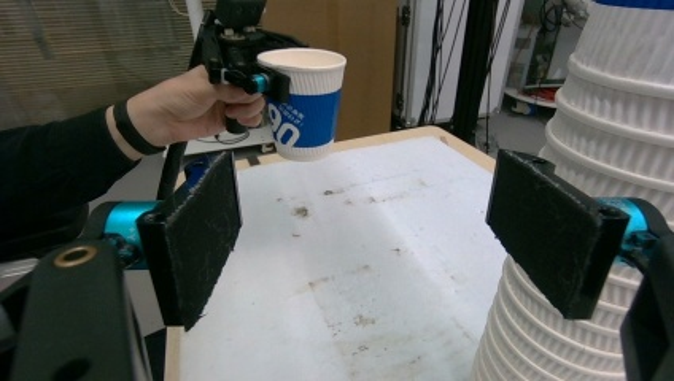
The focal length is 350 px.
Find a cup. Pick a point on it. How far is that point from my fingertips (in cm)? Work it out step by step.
Where the fingertips would meet: pixel (364, 216), depth ≈ 11.2 cm
Cup: pixel (302, 118), depth ≈ 31.1 cm
Ahead = object depth − fingertip depth = 31.1 − 11.2 = 19.9 cm
Right of the fingertips ≈ -3.9 cm
Down from the fingertips ≈ -7.4 cm
Straight-line distance = √(ahead² + right² + down²) = √(19.9² + (-3.9)² + (-7.4)²) = 21.6 cm
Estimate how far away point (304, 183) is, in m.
0.590
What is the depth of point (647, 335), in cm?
6.2
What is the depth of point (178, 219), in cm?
7.4
